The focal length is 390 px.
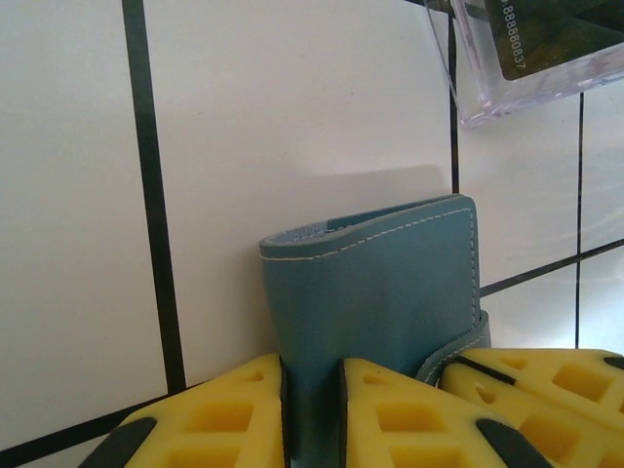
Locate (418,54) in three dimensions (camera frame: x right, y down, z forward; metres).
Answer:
(0.034, -0.057, 0.119)

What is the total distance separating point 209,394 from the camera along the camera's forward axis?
7.2cm

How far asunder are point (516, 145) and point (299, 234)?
10.9cm

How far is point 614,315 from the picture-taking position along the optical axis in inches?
8.97

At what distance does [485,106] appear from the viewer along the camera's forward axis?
0.443 ft

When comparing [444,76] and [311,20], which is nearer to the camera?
[311,20]

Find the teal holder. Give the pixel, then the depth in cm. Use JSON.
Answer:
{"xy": [380, 292], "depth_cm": 9.1}

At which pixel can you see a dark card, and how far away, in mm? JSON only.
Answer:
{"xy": [546, 39], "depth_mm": 120}

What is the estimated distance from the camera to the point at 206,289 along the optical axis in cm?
8.7

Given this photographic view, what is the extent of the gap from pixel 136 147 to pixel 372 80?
2.66 inches

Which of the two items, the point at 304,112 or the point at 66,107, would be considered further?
the point at 304,112

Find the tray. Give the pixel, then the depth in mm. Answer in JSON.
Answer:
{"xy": [507, 97], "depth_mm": 130}

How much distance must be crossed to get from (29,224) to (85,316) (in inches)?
0.77

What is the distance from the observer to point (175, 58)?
7.9cm

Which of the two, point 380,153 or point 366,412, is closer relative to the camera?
point 366,412

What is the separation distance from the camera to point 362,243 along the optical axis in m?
0.086

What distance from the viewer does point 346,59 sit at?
10.4cm

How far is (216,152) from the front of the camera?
86 millimetres

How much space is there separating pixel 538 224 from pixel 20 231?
0.598ft

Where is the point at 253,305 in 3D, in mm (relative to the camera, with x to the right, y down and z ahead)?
(-14, 17, 93)
